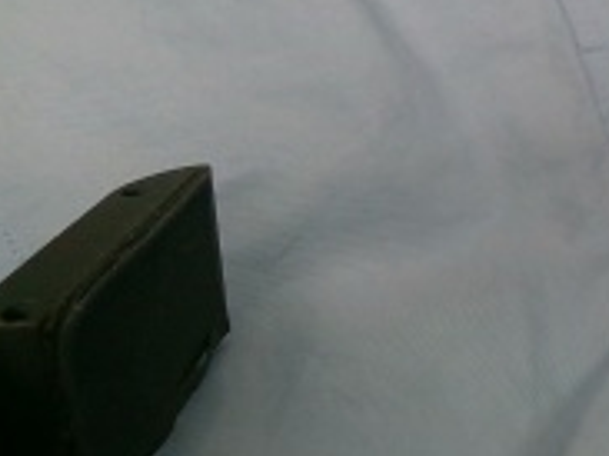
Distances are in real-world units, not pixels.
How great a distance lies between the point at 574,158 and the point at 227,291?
58 mm

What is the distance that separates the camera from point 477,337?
0.103 metres

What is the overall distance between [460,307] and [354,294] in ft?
0.051

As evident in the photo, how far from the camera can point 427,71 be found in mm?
121

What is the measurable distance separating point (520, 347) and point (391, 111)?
0.144 feet

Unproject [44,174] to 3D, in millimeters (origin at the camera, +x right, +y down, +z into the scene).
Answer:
(-39, -8, 120)

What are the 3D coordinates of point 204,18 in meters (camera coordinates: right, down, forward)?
(-0.017, -0.037, 0.130)

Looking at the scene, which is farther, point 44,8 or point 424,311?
point 44,8

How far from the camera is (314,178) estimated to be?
0.115 m

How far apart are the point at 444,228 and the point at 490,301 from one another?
13mm

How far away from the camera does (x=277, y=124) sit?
12.0cm

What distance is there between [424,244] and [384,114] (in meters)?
0.024

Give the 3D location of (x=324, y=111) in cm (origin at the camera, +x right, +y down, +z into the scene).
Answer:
(0.4, -1.9, 12.0)

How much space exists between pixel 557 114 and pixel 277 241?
0.050 m

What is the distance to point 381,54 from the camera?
12.3cm

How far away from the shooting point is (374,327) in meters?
0.105

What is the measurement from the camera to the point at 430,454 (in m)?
0.098

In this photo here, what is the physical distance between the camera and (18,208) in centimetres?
11.8

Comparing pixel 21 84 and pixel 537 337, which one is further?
pixel 21 84

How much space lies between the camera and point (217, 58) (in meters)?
0.126
